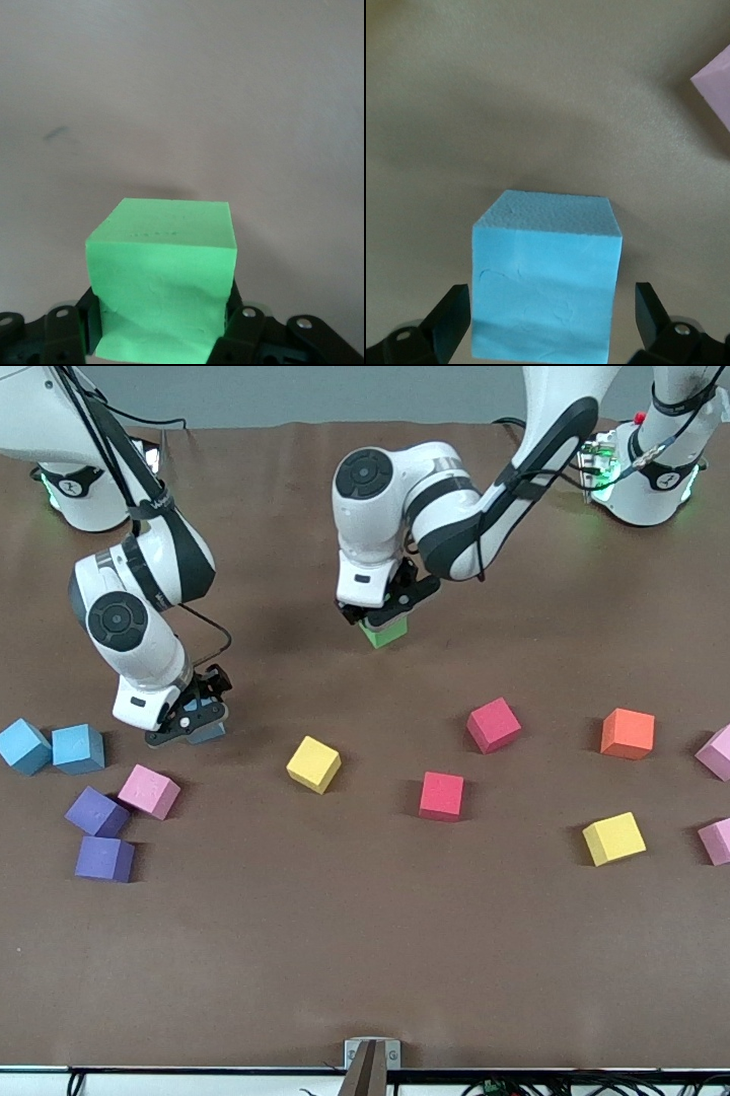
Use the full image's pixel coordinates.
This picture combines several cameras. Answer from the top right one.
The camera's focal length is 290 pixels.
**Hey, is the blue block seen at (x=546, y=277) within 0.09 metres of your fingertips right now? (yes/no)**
yes

